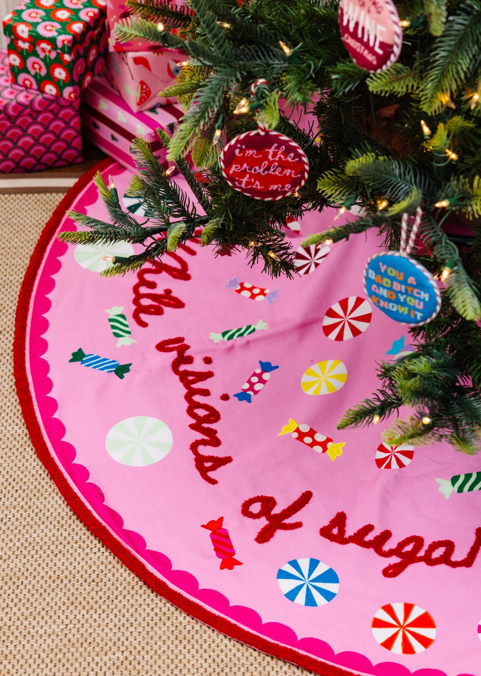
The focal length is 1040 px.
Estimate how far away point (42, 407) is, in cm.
186.1
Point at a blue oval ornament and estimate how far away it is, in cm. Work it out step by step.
Pixel: (402, 288)
Edges: (368, 259), (434, 316)
Size in pixels = √((434 - 368)² + (316 - 259)²) = 87 px
Physical size ≈ 11.1 cm
Depth = focal length · physical size / size in pixels = 1040 · 11.1 / 87 = 132.7 cm
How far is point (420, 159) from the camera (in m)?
1.40
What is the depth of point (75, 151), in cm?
238.7
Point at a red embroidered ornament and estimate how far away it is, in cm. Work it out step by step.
Pixel: (264, 165)
Edges: (220, 157), (308, 172)
Size in pixels = √((308 - 220)² + (172 - 157)²) = 89 px
Physical size ≈ 11.9 cm
Depth = focal length · physical size / size in pixels = 1040 · 11.9 / 89 = 139.1 cm
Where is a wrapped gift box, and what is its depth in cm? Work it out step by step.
Pixel: (122, 122)
Edges: (82, 104), (171, 134)
Size in pixels = √((171 - 82)² + (134 - 104)²) = 94 px
Physical size ≈ 20.9 cm
Depth = focal length · physical size / size in pixels = 1040 · 20.9 / 94 = 231.2 cm
